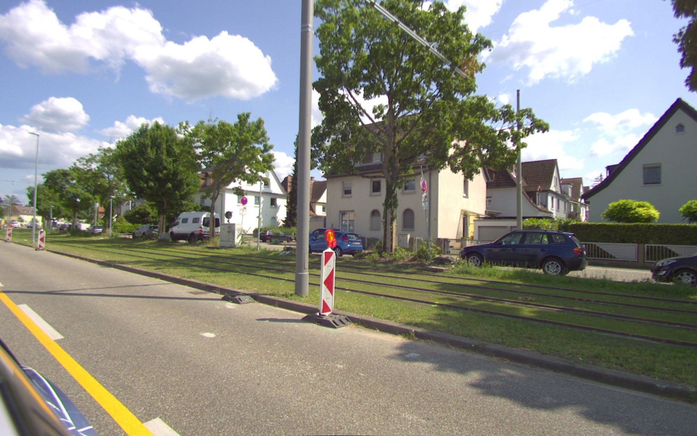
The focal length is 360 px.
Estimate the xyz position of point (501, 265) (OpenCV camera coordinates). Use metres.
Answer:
(5.44, 1.61, 12.42)

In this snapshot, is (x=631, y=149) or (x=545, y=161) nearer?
(x=631, y=149)

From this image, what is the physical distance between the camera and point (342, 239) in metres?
19.1

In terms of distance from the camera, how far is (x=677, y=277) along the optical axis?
1023cm

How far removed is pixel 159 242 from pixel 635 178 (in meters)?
35.7

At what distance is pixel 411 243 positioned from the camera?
2543cm

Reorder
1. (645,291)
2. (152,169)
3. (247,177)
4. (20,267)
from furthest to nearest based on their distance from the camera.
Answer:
(152,169) > (247,177) > (20,267) > (645,291)

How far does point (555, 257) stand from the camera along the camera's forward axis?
41.8ft

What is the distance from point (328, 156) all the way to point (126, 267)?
37.0ft

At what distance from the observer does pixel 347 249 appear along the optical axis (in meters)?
19.2

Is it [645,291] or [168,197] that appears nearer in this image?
[645,291]

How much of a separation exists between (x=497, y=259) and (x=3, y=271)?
1675 centimetres

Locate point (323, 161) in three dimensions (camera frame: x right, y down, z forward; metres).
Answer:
(-1.05, -2.91, 19.56)

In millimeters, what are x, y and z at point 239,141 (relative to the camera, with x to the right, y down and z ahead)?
(-7957, -5576, 27719)

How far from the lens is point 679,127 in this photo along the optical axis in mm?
21083

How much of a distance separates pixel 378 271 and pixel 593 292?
6.53 meters

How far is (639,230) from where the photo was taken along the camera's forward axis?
57.1 feet

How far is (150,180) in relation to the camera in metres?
31.7

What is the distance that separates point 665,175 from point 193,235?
33230mm

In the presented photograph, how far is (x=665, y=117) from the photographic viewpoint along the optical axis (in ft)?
69.5

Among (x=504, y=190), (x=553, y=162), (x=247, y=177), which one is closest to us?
(x=247, y=177)

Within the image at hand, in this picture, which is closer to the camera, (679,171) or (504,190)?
(679,171)

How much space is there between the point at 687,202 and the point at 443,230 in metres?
14.2
